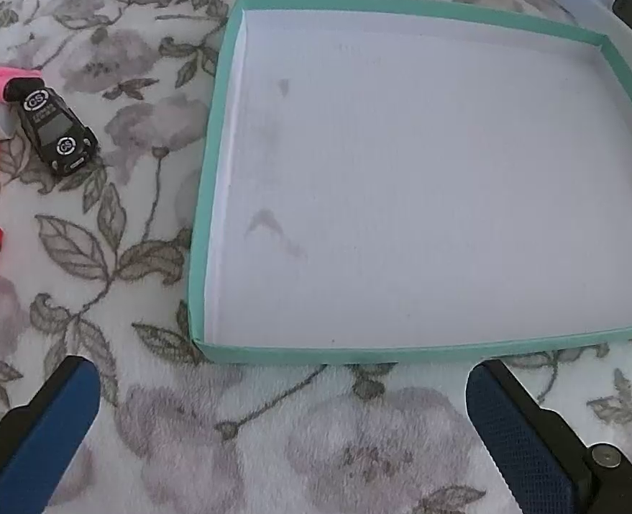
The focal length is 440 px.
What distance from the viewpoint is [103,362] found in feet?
0.59

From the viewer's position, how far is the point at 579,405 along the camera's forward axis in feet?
0.58

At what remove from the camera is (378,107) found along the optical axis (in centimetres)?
24.7

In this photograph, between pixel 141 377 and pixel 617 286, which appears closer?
pixel 141 377

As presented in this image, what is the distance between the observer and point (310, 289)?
0.20 metres

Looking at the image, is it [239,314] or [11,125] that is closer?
[239,314]

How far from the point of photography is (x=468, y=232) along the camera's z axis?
0.700 ft

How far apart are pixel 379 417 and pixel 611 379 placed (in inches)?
4.88

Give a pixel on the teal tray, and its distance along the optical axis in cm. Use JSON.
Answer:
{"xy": [200, 213], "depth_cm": 18.2}

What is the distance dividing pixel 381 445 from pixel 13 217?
0.746 feet

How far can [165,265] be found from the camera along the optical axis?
20.2 centimetres

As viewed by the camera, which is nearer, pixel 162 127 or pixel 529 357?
pixel 529 357

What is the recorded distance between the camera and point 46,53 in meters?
0.27

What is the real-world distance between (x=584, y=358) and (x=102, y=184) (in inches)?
10.62

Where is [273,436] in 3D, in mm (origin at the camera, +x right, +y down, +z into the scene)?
(-16, 74, 171)

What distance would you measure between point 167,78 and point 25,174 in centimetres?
11.0

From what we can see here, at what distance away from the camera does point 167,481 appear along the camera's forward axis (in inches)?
6.27

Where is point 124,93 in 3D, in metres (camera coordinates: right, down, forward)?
(-0.123, -0.105, 0.253)
